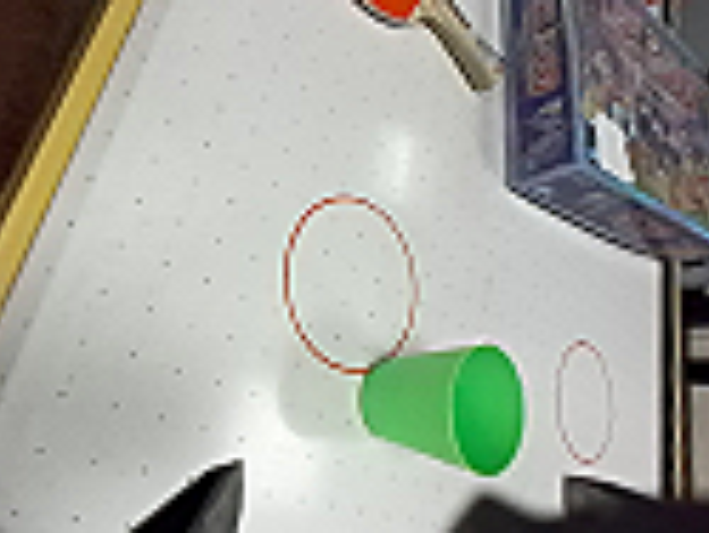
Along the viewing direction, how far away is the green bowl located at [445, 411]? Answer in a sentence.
I'd estimate 29 centimetres.
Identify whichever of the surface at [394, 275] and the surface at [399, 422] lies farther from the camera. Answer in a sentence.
I think the surface at [394, 275].
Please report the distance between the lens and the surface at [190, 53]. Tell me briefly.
30 centimetres from the camera.
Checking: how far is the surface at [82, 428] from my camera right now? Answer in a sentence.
I'd say 24 centimetres.
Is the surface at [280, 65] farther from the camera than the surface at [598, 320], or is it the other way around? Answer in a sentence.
The surface at [598, 320] is further away.
